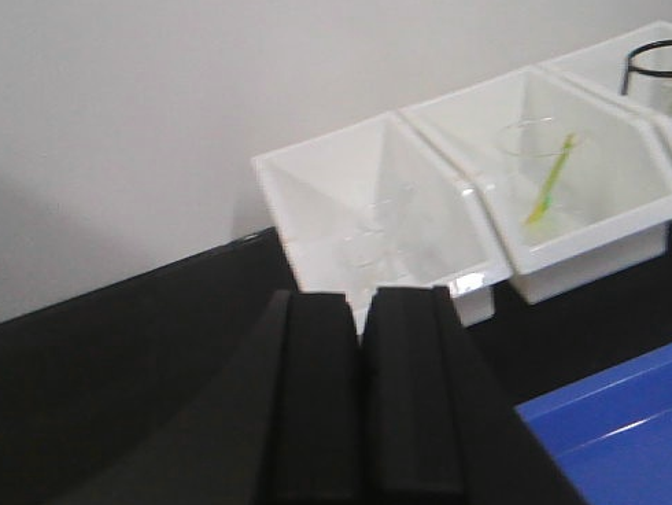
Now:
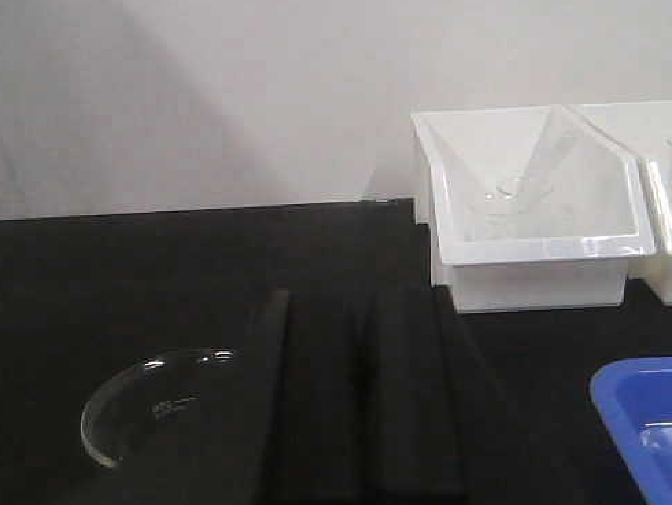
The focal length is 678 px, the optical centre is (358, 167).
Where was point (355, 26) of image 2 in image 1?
[173, 79]
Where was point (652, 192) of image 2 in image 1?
[493, 217]
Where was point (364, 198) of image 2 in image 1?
[233, 237]
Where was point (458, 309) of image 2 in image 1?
hidden
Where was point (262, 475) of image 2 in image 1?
on the gripper
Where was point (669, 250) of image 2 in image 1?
[523, 269]
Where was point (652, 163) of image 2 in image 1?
[488, 187]
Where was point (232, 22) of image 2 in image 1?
[36, 110]
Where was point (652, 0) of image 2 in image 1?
out of view
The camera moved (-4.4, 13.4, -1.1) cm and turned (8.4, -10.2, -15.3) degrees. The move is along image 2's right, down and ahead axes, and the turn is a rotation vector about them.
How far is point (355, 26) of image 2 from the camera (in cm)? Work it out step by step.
In image 1: (173, 79)
Lens distortion: small
Without the rotation = (173, 79) rotated by (-8.4, 10.2, 15.3) degrees = (314, 151)
Shift in y = 151 - 26 = 125 px
Pixels from centre = 151 - 167 = -16 px
Depth = (focal length * move down - pixels from centre * move ahead) / shift = (678 * 13.4 - (-16) * (-1.1)) / 125 = (9085.2 - 17.6) / 125 = 9067.6 / 125 = 72.5 cm
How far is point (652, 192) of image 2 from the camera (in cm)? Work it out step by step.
In image 1: (493, 217)
Lens distortion: small
Without the rotation = (493, 217) rotated by (-8.4, 10.2, 15.3) degrees = (595, 377)
Shift in y = 377 - 192 = 185 px
Pixels from centre = 377 - 167 = 210 px
Depth = (focal length * move down - pixels from centre * move ahead) / shift = (678 * 13.4 - 210 * (-1.1)) / 185 = (9085.2 - (-231)) / 185 = 9316.2 / 185 = 50.4 cm
